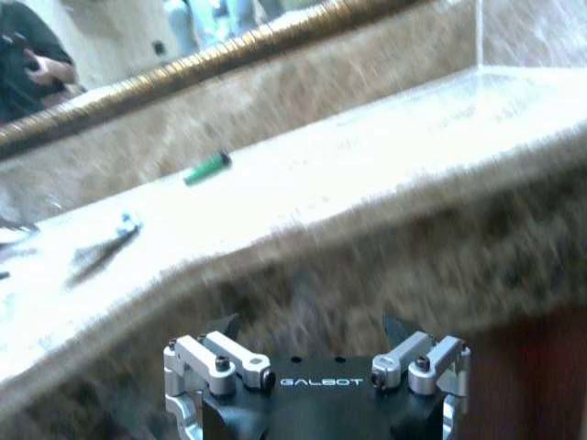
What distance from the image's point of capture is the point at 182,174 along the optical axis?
0.651m

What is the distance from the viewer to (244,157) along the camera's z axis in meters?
0.640

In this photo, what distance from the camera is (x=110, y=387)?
355mm

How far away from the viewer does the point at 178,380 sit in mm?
152

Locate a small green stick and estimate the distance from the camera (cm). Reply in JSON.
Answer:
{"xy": [206, 168], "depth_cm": 63.4}

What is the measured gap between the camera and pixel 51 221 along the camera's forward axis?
676 mm

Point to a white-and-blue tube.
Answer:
[115, 230]

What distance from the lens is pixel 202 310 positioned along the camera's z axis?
381 mm
